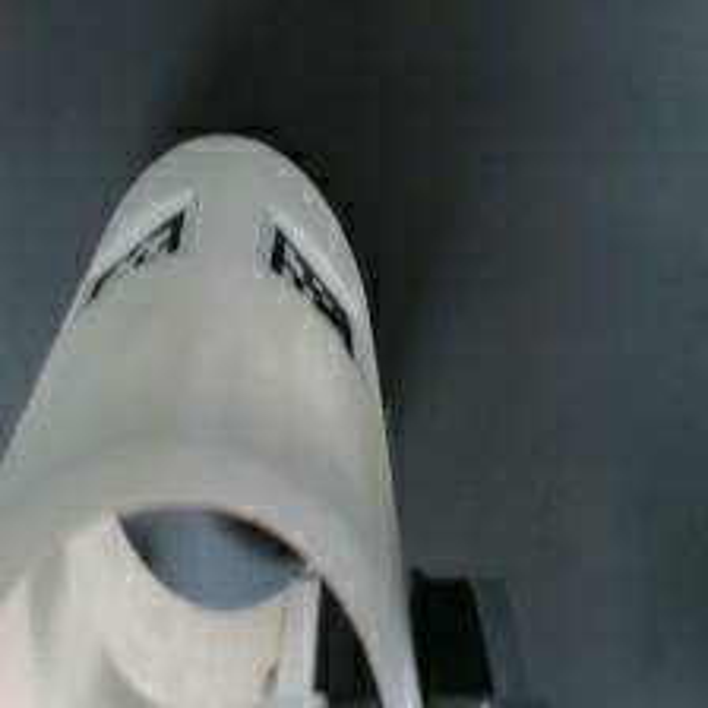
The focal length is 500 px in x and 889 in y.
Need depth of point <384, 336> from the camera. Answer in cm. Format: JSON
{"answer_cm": 16.1}

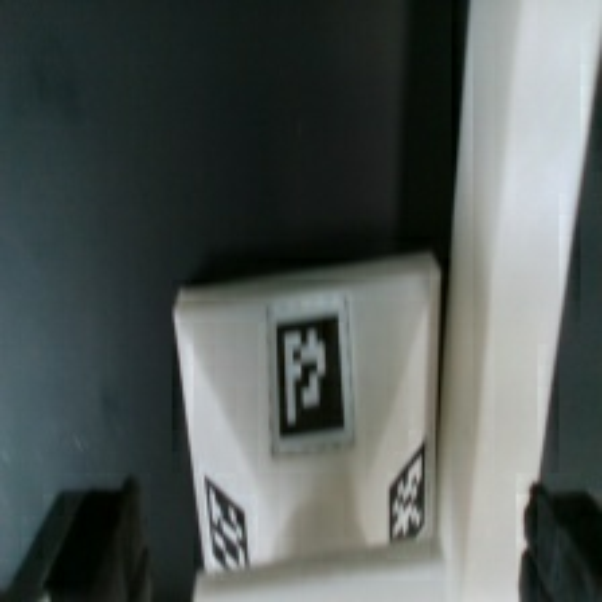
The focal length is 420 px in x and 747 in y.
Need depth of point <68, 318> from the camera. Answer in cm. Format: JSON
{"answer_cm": 14.2}

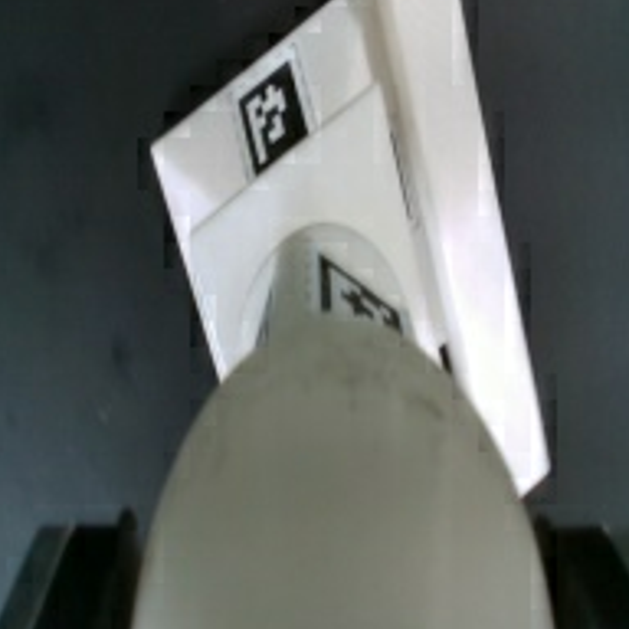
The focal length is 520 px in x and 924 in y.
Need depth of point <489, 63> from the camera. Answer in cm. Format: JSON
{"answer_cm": 19.8}

